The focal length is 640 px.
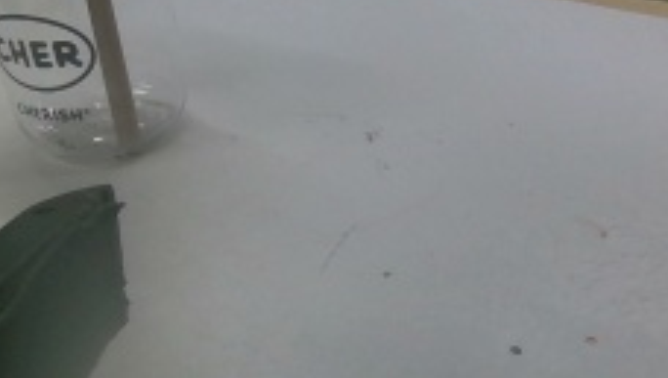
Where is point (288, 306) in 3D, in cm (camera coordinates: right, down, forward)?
(-1.3, 3.5, 19.2)

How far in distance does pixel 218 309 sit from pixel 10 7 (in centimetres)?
12.8

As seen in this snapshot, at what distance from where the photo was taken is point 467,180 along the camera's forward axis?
9.62 inches

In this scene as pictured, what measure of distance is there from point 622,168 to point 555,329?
0.10 metres

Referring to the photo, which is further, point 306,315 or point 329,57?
point 329,57

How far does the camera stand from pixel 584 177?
0.24 meters

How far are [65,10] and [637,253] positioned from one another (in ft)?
0.69

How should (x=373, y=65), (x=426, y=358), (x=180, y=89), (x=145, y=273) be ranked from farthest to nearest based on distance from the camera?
(x=373, y=65), (x=180, y=89), (x=145, y=273), (x=426, y=358)

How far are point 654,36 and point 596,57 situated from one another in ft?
0.16

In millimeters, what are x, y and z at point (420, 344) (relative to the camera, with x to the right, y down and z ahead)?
(24, 43, 178)

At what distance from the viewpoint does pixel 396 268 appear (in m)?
0.20

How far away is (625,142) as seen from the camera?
0.864 ft

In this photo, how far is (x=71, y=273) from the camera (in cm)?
8.0

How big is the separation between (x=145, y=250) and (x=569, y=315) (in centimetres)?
13.7

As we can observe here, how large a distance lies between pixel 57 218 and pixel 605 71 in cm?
30.0

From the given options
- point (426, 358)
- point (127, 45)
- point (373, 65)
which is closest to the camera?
point (426, 358)

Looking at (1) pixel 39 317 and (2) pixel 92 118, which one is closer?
(1) pixel 39 317

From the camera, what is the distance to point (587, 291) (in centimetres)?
19.2

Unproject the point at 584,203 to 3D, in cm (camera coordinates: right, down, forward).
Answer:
(9.1, 0.5, 22.9)

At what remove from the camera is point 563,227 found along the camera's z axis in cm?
21.9

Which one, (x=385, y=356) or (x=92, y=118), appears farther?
(x=92, y=118)

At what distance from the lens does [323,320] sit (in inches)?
7.37

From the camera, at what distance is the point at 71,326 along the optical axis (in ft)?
0.27
